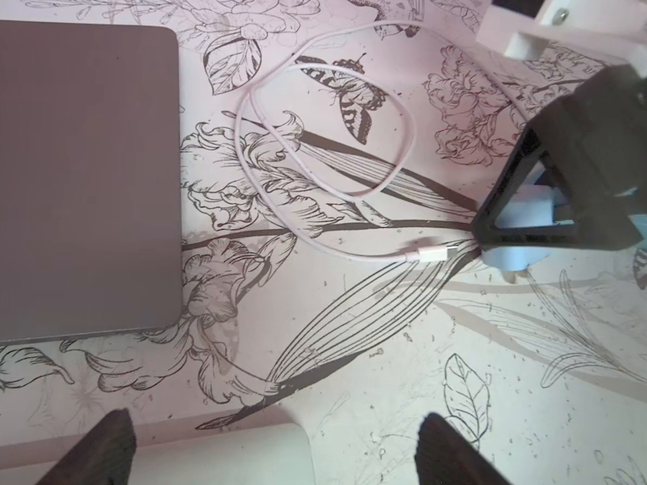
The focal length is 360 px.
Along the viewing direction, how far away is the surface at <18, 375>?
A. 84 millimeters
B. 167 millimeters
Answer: B.
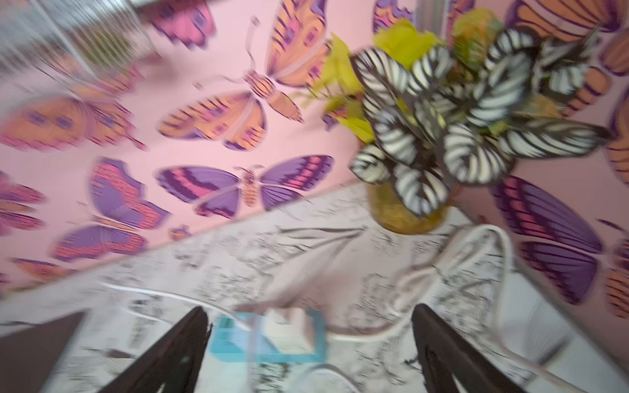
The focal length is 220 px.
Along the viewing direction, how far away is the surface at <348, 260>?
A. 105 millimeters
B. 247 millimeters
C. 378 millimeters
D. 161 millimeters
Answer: C.
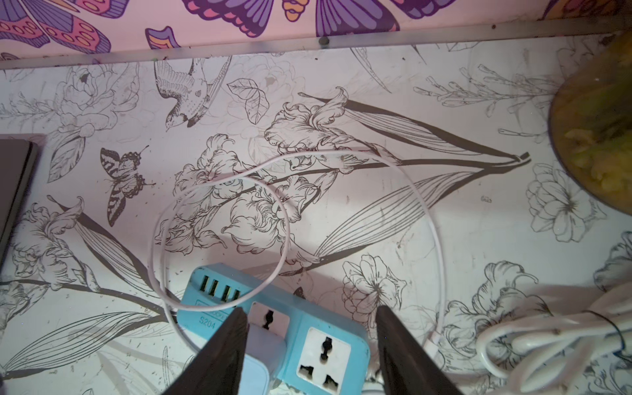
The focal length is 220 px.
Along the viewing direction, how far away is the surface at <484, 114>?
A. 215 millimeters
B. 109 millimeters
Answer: A.
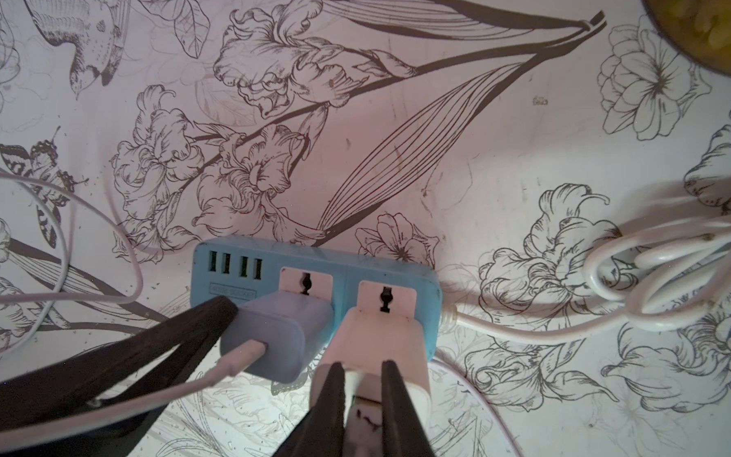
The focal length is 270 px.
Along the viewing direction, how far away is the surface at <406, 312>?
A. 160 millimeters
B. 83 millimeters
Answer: A.
